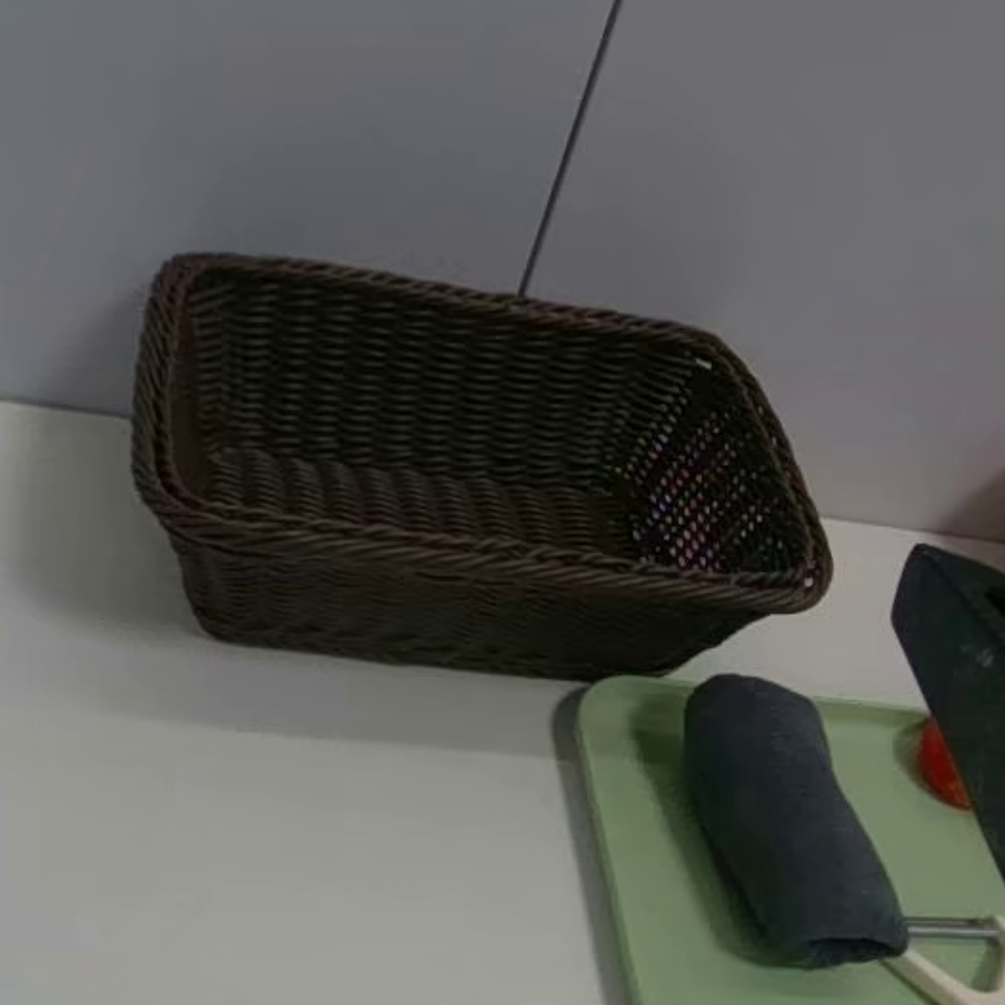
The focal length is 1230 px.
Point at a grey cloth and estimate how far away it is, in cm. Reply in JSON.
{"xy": [788, 838], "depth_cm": 47.7}
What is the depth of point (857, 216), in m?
0.59
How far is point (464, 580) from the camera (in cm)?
49.2
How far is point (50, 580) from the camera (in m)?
0.57
